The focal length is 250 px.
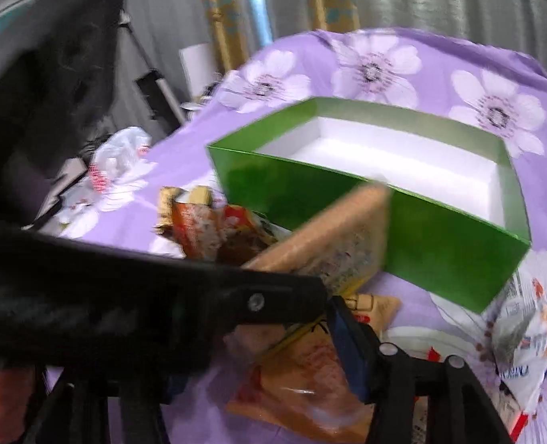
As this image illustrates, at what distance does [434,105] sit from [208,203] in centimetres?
49.2

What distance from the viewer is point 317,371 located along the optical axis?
9.5 centimetres

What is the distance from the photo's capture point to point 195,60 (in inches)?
36.50

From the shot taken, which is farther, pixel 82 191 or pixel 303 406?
pixel 82 191

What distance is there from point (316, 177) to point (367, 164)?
16.0 cm

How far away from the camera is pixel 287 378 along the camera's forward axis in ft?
0.31

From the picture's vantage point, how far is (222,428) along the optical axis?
9.6cm

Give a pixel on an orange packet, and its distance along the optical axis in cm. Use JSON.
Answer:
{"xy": [308, 393], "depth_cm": 8.8}

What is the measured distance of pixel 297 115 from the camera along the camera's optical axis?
0.31 meters

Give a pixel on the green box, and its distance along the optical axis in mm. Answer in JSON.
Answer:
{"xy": [449, 245], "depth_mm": 115}

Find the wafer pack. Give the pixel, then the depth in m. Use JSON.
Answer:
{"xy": [348, 233], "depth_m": 0.110}

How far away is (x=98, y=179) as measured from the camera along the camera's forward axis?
0.66 meters

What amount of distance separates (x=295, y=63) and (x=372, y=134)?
380 millimetres

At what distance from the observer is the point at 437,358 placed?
104 millimetres

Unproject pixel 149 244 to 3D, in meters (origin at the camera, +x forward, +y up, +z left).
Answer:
(0.234, -0.022, 0.129)

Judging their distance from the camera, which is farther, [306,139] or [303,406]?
[306,139]

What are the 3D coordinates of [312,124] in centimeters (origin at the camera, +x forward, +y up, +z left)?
(33.8, 14.4, -5.7)

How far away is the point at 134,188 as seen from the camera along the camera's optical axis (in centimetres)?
33.5

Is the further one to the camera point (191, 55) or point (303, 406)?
point (191, 55)

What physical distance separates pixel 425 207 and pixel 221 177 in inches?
7.35
